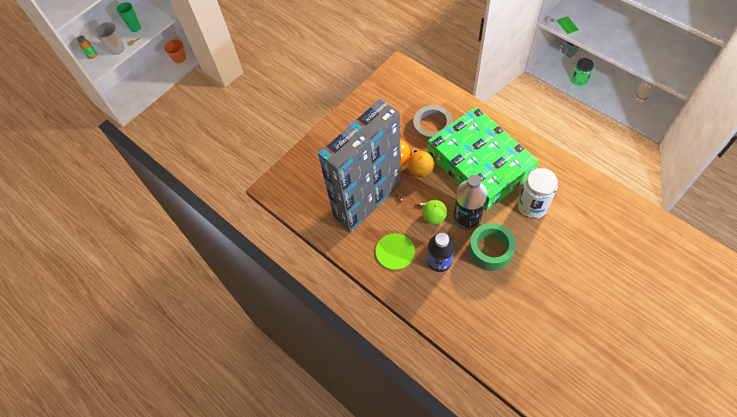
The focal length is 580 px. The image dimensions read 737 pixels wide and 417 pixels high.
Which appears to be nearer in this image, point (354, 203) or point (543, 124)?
point (354, 203)

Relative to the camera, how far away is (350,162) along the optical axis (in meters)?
1.221

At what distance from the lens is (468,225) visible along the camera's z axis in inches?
55.89

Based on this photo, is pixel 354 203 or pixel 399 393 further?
pixel 354 203

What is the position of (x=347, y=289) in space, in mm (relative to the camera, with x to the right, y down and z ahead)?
(-80, 305, 2169)

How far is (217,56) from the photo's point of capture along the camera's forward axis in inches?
99.22

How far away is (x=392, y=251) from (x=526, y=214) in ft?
1.136

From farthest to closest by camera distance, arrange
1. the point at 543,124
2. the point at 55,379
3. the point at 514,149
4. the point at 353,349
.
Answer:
the point at 543,124 → the point at 55,379 → the point at 514,149 → the point at 353,349

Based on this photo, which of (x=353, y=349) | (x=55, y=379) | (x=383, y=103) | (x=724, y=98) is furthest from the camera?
(x=55, y=379)

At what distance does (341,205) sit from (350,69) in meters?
1.481

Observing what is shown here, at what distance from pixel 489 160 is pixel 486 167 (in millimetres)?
23

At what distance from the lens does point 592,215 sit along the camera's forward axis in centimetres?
144.4

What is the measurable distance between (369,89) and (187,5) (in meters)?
1.032

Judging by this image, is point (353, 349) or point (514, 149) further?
point (514, 149)

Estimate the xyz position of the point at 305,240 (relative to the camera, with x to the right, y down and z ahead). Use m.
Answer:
(-0.160, 0.081, 1.468)

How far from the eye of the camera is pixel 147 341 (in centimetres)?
212.1

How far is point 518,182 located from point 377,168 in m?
0.384

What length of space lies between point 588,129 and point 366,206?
1.418 m

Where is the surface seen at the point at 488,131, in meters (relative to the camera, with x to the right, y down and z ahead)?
(0.314, -0.200, 1.505)

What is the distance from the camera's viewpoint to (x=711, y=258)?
1.371m

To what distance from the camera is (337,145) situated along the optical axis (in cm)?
122.1

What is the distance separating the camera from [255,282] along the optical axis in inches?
44.20

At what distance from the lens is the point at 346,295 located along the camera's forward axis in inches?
84.96
